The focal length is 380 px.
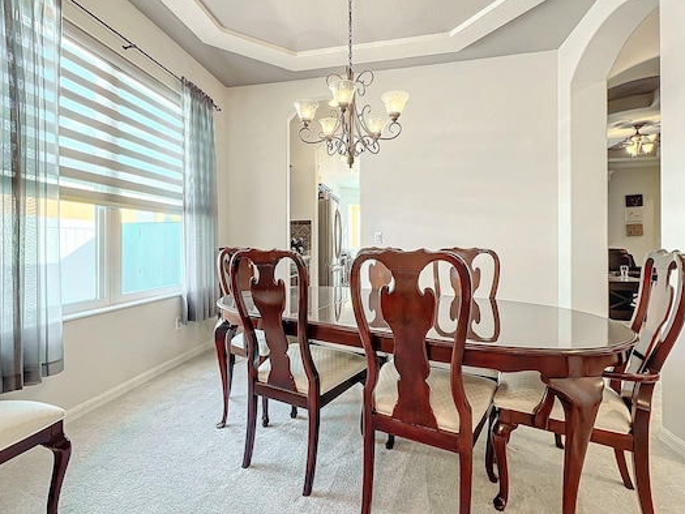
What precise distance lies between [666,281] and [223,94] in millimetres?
4284

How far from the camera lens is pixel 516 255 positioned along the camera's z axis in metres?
3.77

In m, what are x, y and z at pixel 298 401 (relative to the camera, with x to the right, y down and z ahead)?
(-0.21, 0.67, 1.81)

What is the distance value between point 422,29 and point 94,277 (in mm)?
3260

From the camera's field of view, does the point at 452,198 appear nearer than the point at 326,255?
Yes

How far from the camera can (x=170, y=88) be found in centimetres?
328

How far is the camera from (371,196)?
4062mm

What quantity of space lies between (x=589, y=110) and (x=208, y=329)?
4097 millimetres

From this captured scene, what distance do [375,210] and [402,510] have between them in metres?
2.87

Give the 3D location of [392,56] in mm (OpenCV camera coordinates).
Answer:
(466, -1904, 3609)

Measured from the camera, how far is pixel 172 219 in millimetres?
3495

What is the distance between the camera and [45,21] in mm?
1975

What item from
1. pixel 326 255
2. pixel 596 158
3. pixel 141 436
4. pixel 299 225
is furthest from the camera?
pixel 326 255

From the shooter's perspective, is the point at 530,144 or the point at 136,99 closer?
the point at 136,99

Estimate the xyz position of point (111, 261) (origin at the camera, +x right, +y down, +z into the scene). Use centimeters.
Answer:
(-168, 3, 274)

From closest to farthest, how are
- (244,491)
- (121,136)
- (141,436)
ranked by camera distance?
(244,491) < (141,436) < (121,136)

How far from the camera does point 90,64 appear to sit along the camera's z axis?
2436 mm

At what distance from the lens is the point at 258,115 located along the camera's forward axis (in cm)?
431

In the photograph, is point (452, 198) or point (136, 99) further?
point (452, 198)

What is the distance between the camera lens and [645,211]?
7.09 metres

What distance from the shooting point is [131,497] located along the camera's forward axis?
5.42 ft

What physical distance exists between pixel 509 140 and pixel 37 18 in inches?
145

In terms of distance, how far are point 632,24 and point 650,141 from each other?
4.05 meters
